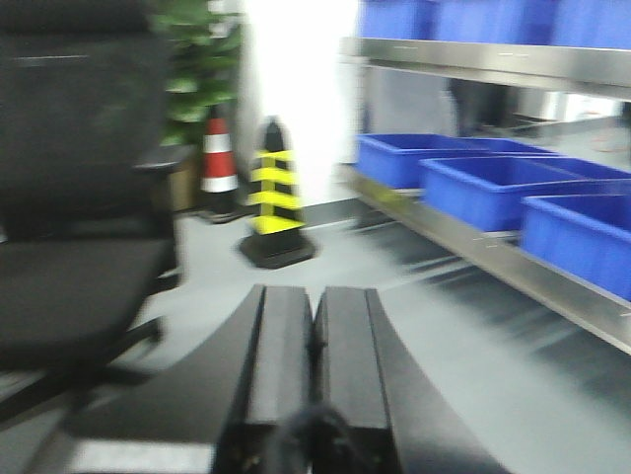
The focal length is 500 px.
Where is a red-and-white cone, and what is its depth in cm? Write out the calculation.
Location: (220, 183)
Opposite edges: (209, 119), (223, 222)
Apparent span = √((223 - 209)² + (222 - 119)²) = 104 px
Real span ≈ 52.9 cm
Depth = focal length × real span / apparent span = 500 × 52.9 / 104 = 254.3 cm
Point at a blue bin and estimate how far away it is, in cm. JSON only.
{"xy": [577, 232], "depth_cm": 127.2}
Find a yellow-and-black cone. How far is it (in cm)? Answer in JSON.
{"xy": [277, 244], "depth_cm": 213.9}
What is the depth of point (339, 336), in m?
0.099
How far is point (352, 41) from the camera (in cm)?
198.9
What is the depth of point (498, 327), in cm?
167.1
